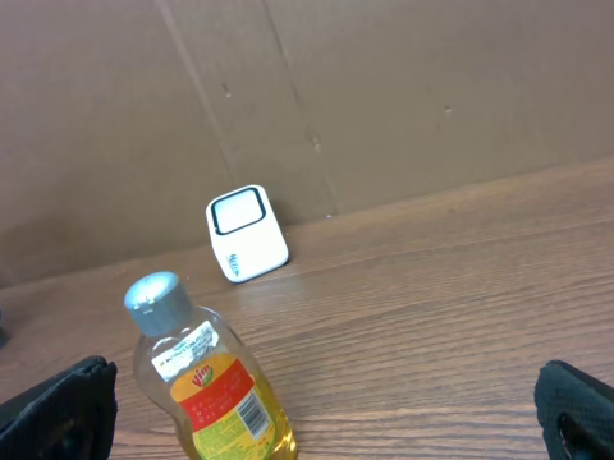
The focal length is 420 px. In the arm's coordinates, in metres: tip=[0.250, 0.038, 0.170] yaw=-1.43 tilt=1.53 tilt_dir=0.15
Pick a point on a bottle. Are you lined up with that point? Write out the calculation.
Bottle: pixel (197, 372)
Going straight down, the gripper lands: below the image
Gap right in the image ≈ -0.102 m
Gap up in the image ≈ 0.096 m
Image right, in the arm's axes = (cos(yaw), sin(yaw)) = (cos(-1.43), sin(-1.43)) = (0.140, -0.990)
Image up, in the arm's axes = (-sin(yaw), cos(yaw)) = (0.990, 0.140)
Move = gap right × image right + gap up × image up = -0.102 × (0.140, -0.990) + 0.096 × (0.990, 0.140) = (0.081, 0.114) m
Goal = tip + move = (0.250, 0.038) + (0.081, 0.114) = (0.331, 0.152) m
Distance to move = √(0.081² + 0.114²) = 0.140 m
Lined up (within 0.02 m)? 0.140 ≥ 0.02, so no
